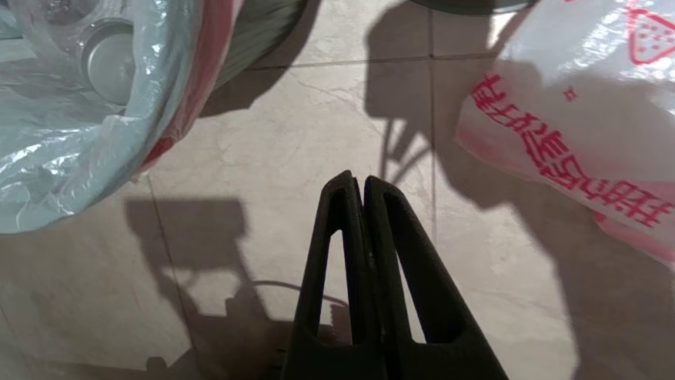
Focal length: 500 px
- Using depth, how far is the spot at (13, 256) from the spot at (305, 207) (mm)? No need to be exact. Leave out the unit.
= 430
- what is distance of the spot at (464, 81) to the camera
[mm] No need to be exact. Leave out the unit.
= 428
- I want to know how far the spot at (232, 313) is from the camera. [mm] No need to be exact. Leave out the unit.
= 593
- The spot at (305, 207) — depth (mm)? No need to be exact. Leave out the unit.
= 510
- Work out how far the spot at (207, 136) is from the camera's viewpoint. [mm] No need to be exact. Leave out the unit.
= 505
